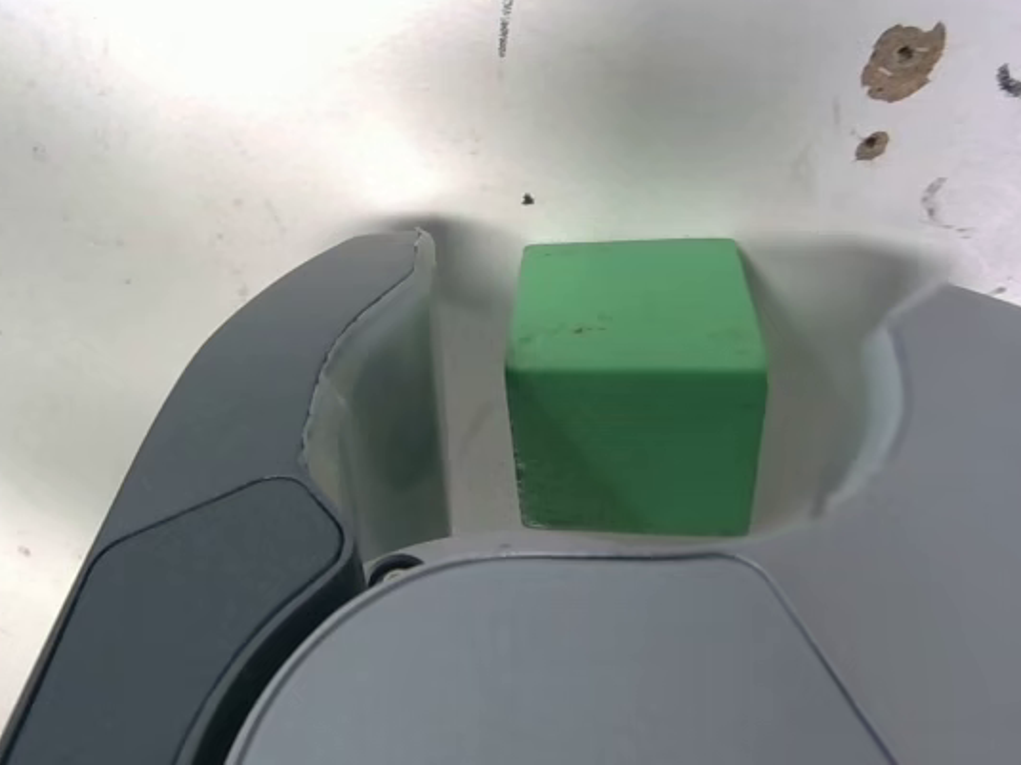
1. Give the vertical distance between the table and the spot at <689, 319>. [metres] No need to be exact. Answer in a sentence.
Its height is 0.03 metres.
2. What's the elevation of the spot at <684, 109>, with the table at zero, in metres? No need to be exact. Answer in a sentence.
It's 0.00 metres up.
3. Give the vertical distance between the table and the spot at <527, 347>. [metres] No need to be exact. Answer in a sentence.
It's 0.04 metres up.
